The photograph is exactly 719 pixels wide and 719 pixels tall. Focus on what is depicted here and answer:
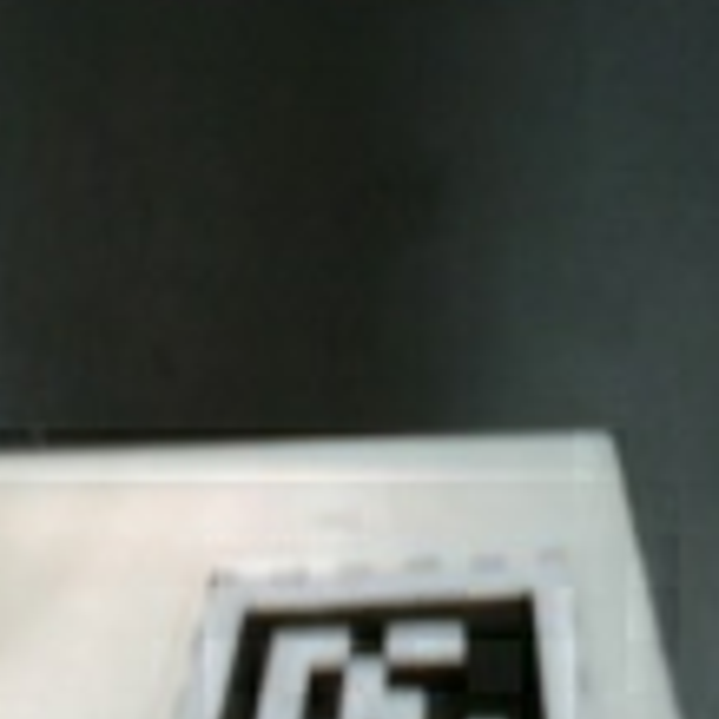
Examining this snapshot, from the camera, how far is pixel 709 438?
0.443 feet

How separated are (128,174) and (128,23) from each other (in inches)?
0.42

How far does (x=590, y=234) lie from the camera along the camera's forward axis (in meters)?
0.13

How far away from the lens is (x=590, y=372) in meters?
0.14

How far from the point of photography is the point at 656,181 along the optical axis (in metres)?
0.13

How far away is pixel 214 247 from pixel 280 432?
16 mm

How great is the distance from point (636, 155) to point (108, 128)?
6.6 cm

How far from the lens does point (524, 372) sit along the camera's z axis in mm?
135

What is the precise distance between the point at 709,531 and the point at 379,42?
0.06 meters

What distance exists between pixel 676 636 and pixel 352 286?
0.171 ft

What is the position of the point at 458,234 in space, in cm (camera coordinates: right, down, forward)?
(1.3, -0.9, 13.2)

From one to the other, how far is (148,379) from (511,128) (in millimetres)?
50

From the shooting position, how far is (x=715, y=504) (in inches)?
5.38

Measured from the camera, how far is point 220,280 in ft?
0.45

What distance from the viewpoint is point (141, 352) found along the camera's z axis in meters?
0.14

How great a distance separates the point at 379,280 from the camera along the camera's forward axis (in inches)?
5.28

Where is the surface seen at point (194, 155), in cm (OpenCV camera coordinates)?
(-2.0, -1.4, 13.3)

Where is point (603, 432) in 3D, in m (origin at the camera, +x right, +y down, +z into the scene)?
(0.032, 0.005, 0.136)
